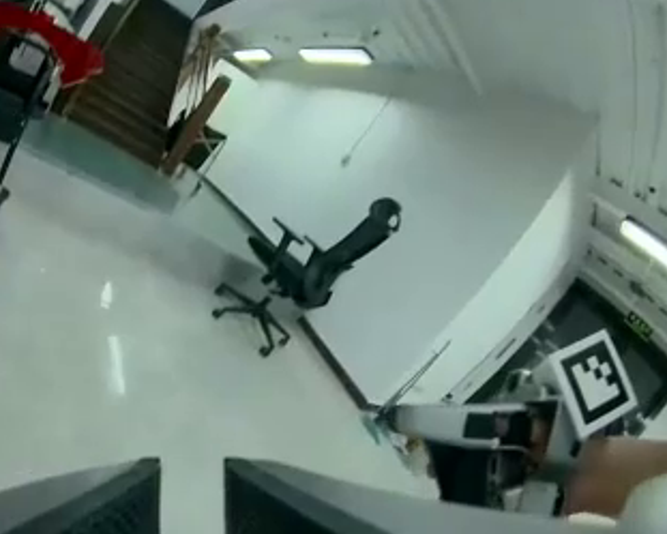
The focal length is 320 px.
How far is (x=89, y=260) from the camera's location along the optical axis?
4.271ft

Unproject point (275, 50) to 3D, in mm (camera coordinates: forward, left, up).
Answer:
(4916, 688, 3576)

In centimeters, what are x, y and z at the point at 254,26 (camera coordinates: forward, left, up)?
(434.0, 89.1, 366.8)

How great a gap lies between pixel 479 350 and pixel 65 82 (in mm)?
4069

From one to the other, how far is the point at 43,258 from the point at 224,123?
508.0 centimetres

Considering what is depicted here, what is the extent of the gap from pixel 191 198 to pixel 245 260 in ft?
4.37

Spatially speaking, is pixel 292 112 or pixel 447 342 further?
pixel 292 112

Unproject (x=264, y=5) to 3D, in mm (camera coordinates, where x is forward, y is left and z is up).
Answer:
(3568, 571, 3327)

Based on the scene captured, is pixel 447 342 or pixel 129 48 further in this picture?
pixel 129 48

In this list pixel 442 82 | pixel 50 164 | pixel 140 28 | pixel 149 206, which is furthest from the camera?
pixel 140 28

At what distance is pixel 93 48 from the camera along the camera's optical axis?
69.17 inches

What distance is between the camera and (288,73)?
4.92m

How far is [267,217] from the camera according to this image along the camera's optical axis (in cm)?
394.1

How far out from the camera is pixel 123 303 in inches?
49.06

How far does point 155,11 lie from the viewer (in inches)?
187.06

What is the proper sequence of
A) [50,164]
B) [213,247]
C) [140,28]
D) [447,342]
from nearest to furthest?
[50,164] → [213,247] → [447,342] → [140,28]

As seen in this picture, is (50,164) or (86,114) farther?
(86,114)

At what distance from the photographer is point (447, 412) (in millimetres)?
249

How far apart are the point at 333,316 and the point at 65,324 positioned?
222.7 centimetres

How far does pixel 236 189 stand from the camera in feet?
14.98

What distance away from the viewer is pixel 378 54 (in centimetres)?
361.7

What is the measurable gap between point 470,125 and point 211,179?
152.52 inches

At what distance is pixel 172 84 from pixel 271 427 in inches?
192.89
